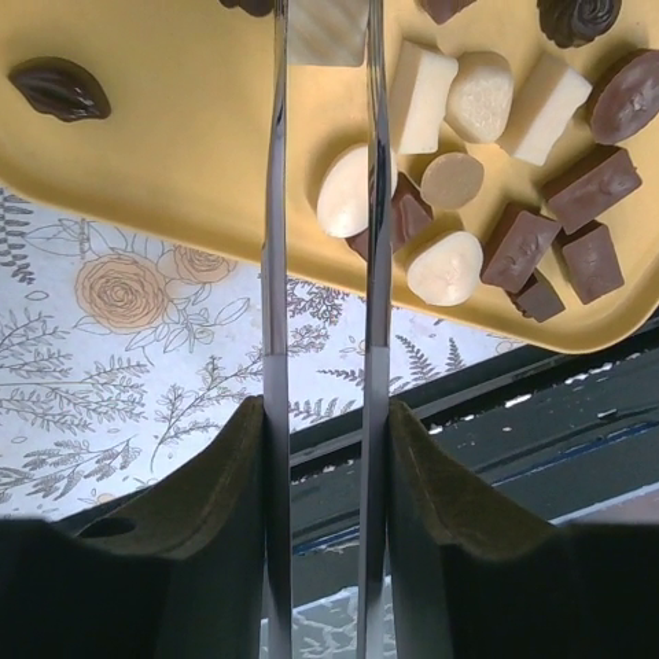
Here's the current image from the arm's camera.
The estimated width of the chocolate at (597, 181) is 23 mm.
The estimated length of the chocolate at (597, 181) is 35 mm.
Straight-line distance, the chocolate at (597, 181) to the yellow tray at (157, 170): 175 mm.
The picture puts the yellow tray at a depth of 227 mm.
